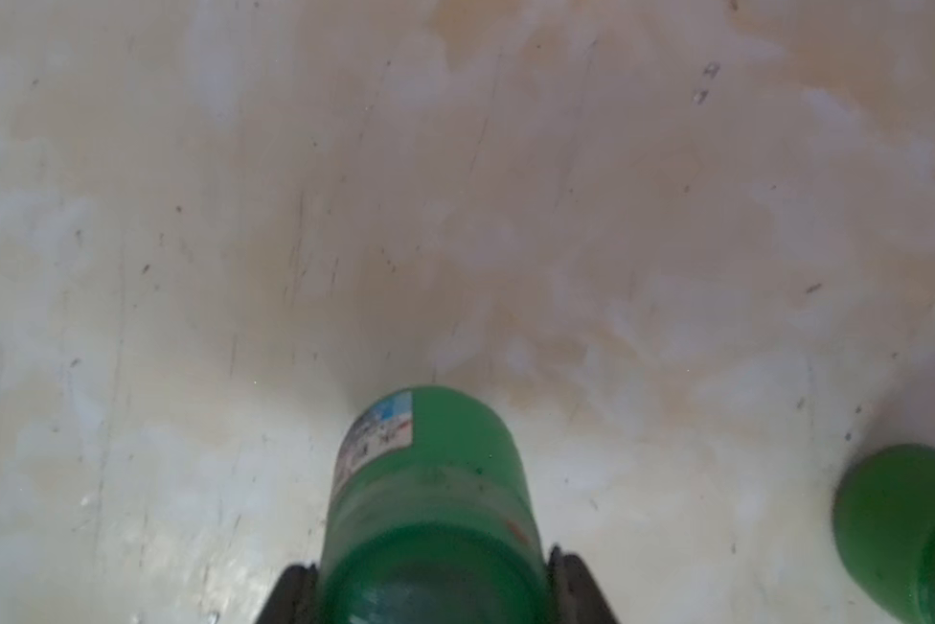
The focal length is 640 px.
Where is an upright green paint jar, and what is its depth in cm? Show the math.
Pixel: (427, 473)
Opposite edges: (320, 558), (545, 558)
Apparent size = 545 - 320 = 225 px
True size ≈ 3.1 cm
Depth = focal length × true size / apparent size = 640 × 3.1 / 225 = 8.8 cm
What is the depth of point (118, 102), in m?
0.127
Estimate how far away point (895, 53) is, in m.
0.135
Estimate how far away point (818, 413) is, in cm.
13.9
